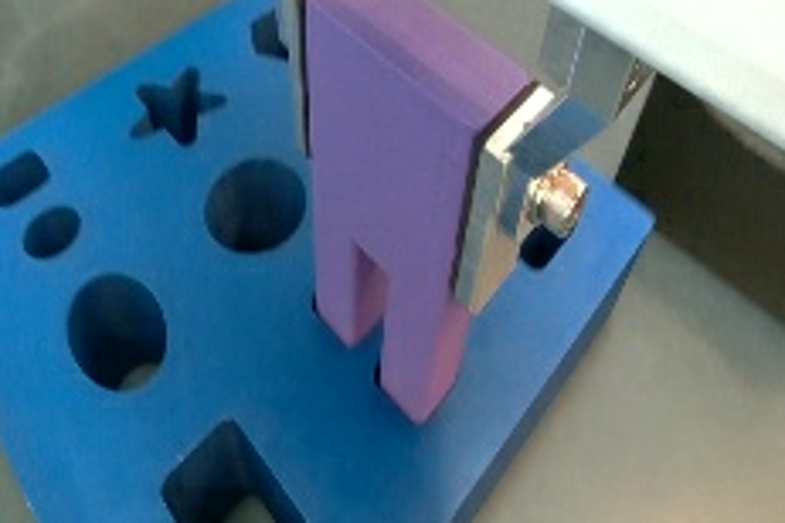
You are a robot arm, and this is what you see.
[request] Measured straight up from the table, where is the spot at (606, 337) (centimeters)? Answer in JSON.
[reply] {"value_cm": 0.0}
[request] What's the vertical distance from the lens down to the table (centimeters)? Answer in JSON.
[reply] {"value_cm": 20.9}
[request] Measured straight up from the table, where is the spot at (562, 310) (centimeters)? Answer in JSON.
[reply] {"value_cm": 4.9}
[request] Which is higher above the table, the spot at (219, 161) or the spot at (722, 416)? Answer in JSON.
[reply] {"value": "spot at (219, 161)"}
